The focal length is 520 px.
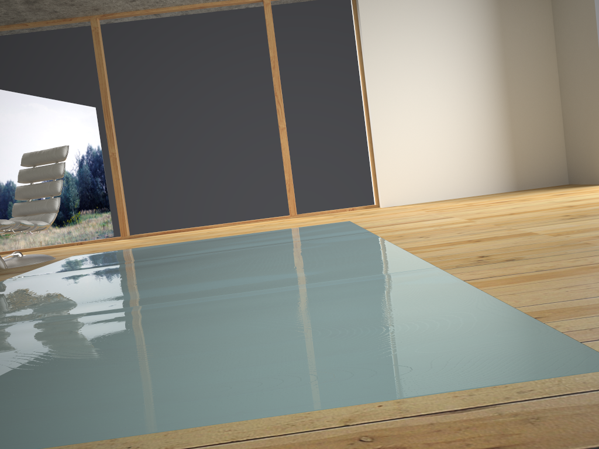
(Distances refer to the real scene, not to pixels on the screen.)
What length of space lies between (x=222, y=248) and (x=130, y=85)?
2.94 meters

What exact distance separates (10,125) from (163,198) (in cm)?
182

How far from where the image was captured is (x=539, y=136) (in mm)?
5724

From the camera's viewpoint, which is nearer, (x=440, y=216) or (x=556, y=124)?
(x=440, y=216)

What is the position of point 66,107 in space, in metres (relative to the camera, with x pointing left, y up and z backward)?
(2.54, 1.10, -5.66)

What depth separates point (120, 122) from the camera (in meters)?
5.69

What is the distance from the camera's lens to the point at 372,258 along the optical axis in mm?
2422

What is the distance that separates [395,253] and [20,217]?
11.6 ft

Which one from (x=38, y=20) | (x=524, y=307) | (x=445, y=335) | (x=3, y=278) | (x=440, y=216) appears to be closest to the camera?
(x=445, y=335)

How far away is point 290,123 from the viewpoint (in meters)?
5.76

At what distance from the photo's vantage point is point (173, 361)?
1.27 m

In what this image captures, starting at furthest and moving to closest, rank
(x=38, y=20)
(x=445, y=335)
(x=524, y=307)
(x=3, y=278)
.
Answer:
(x=38, y=20)
(x=3, y=278)
(x=524, y=307)
(x=445, y=335)

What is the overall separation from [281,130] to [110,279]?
331 centimetres

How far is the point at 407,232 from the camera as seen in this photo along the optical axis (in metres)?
3.22

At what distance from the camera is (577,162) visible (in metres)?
5.54

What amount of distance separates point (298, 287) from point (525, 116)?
4.69 meters

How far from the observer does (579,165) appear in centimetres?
552

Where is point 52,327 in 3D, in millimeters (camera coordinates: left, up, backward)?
(863, -414, -1814)

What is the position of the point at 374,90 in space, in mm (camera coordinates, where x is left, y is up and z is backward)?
(-816, 1289, -5629)

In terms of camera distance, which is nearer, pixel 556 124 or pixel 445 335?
pixel 445 335

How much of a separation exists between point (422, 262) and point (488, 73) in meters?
4.20

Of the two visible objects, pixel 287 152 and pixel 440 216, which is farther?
pixel 287 152

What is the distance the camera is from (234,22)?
5684mm
